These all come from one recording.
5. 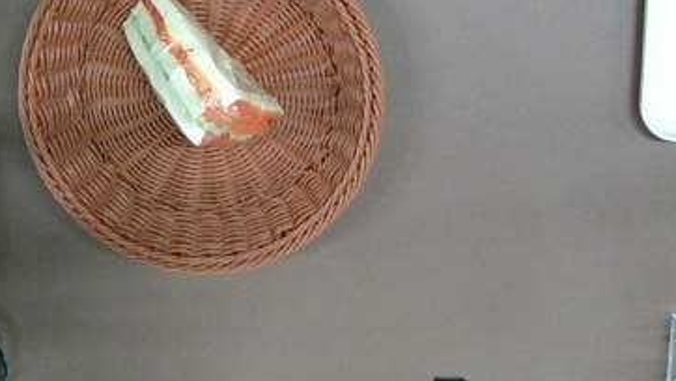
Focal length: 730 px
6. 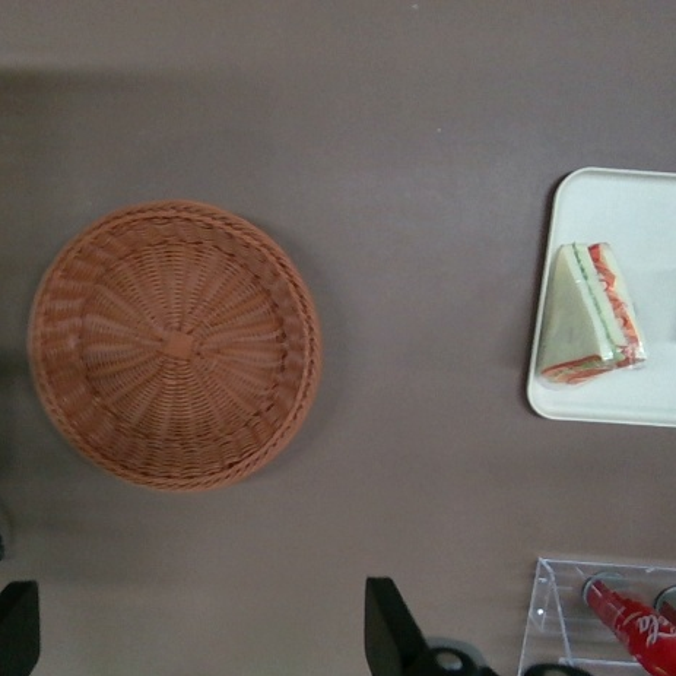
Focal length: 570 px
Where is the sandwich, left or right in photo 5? left
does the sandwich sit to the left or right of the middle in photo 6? right
